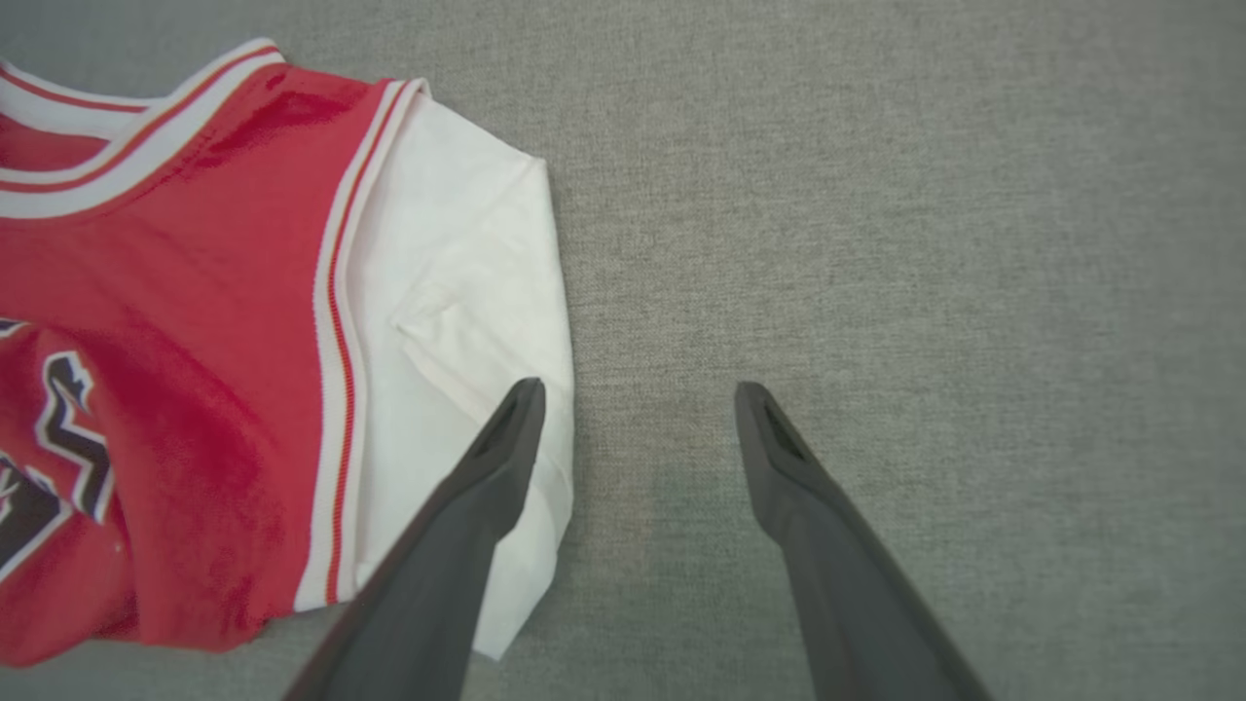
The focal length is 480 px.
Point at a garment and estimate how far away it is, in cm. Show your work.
Pixel: (283, 303)
Opposite edges: (286, 64), (286, 613)
Apparent span = 613 - 64 = 549 px
Physical span ≈ 17.7 cm
Distance from the camera = focal length * physical span / apparent span = 480 * 17.7 / 549 = 15.5 cm
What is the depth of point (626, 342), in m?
0.14
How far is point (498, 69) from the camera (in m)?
0.16
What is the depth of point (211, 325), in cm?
15.2
